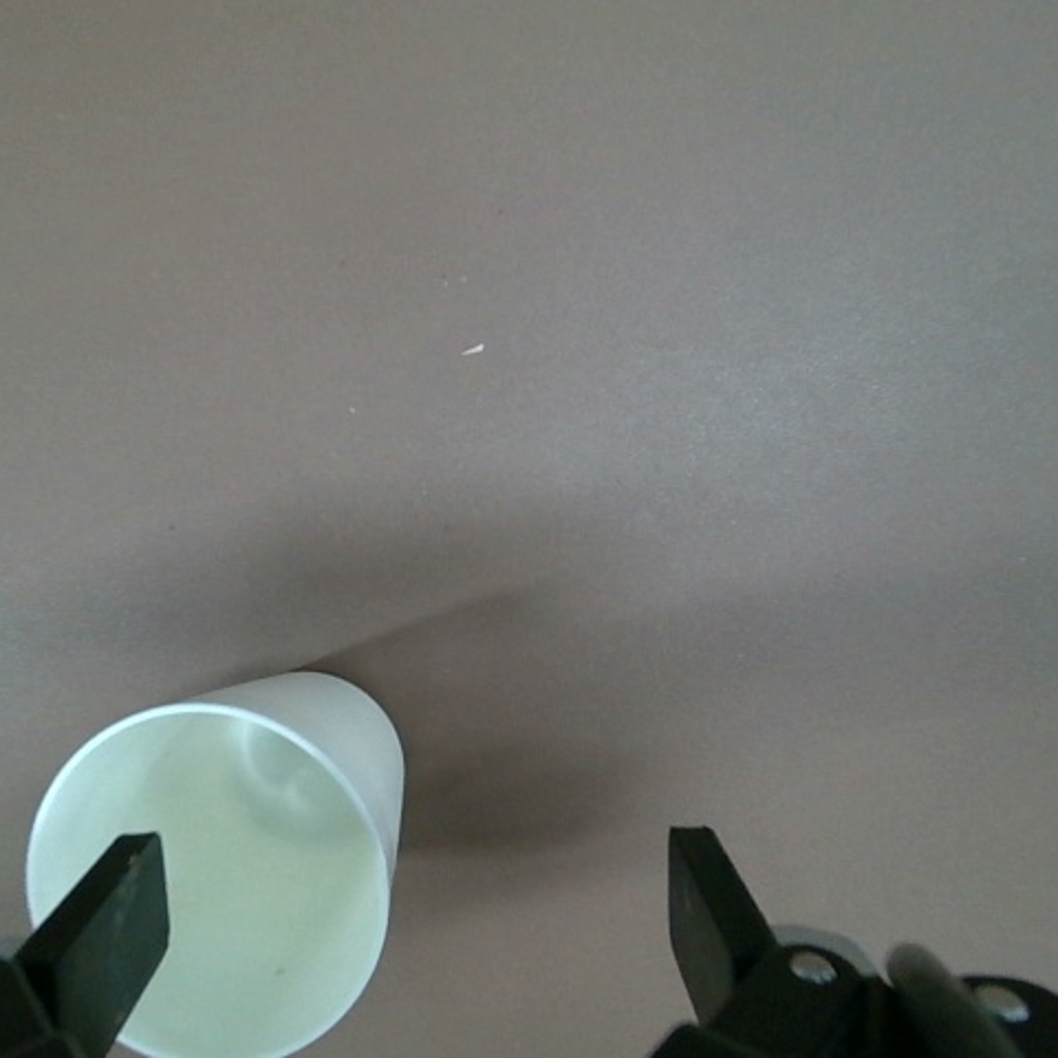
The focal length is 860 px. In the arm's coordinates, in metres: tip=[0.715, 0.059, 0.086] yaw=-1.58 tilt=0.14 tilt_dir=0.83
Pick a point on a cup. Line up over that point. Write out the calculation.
Cup: at (270, 781)
Going straight down, the gripper lands at: (464, 726)
Gap right in the image ≈ -0.059 m
Gap up in the image ≈ -0.017 m
Image right, in the arm's axes = (cos(yaw), sin(yaw)) = (cos(-1.58), sin(-1.58)) = (-0.009, -1.000)
Image up, in the arm's axes = (-sin(yaw), cos(yaw)) = (1.000, -0.009)
Move = gap right * image right + gap up * image up = -0.059 * (-0.009, -1.000) + (-0.017) * (1.000, -0.009) = (-0.016, 0.059) m
Target = tip + move = (0.715, 0.059) + (-0.016, 0.059) = (0.699, 0.118) m
Distance to move = sqrt((-0.016)^2 + 0.059^2) = 0.061 m
Lined up to begin with (within 0.02 m)? 0.061 >= 0.02, so no
